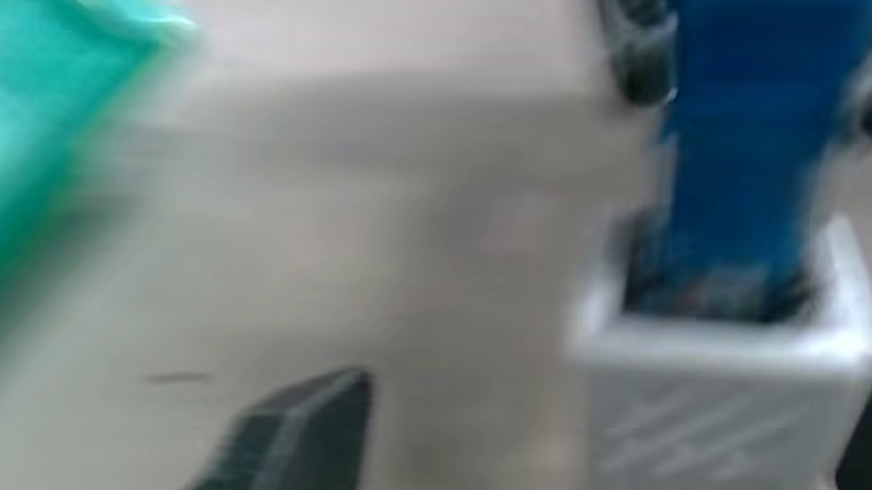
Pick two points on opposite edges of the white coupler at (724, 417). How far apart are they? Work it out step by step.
True size ≈ 2.8 cm
Edges: (588, 429), (860, 407)
Size in the image = √((860 - 588)² + (429 - 407)²) = 273 px
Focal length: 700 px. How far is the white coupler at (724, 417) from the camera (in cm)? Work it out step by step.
Depth = focal length × true size / size in the image = 700 × 2.8 / 273 = 7.2 cm
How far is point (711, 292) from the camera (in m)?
0.072
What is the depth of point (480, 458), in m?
0.106
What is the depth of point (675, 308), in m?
0.072
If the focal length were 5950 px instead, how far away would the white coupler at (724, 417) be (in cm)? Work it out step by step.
Depth = focal length × true size / size in the image = 5950 × 2.8 / 273 = 61.0 cm
